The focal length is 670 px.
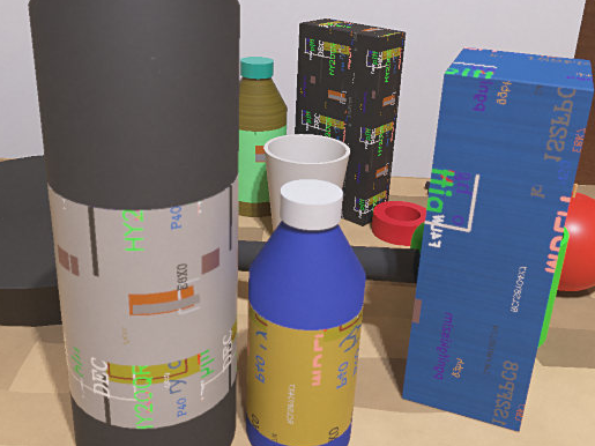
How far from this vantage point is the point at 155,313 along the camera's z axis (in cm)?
29.9

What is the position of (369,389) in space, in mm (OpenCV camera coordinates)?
(44, 102, 420)

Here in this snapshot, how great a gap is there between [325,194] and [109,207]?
0.102 m

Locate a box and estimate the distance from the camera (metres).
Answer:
(352, 103), 0.579 metres

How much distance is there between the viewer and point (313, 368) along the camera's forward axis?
1.092ft

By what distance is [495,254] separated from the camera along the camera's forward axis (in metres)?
0.354

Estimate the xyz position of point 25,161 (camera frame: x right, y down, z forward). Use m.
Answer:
(-0.251, -0.057, 0.612)

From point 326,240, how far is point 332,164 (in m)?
0.216

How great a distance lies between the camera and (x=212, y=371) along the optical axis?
331 mm

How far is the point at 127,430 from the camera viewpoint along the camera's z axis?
32.7cm

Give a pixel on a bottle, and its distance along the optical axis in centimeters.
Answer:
(304, 332), 32.3 centimeters

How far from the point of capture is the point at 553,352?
1.516 feet

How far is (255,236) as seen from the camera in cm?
59.2

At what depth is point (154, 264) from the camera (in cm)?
28.8
